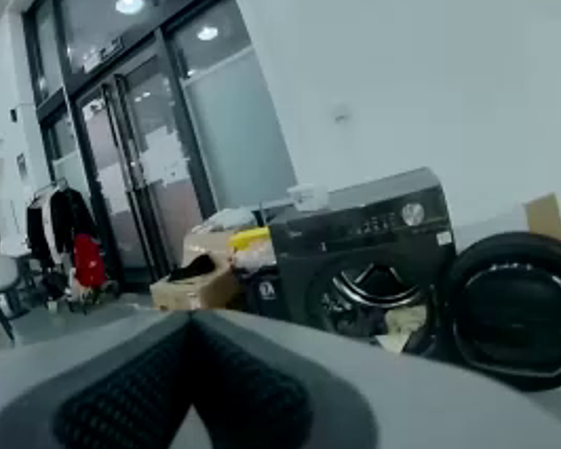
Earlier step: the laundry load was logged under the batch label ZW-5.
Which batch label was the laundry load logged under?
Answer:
The laundry load was logged under batch label ZW-5.
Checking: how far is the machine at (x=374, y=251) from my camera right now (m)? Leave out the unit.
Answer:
1.06
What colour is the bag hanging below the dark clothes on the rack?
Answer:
The item hanging below the dark clothes is red.
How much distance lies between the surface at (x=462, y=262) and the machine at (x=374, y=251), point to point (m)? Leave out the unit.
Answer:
0.26
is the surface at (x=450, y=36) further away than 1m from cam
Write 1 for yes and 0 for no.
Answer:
1
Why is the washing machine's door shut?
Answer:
It isn't shut; the door is open.
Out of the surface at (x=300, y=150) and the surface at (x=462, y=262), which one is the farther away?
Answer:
surface at (x=300, y=150)
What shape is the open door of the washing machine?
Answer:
The open door is round.
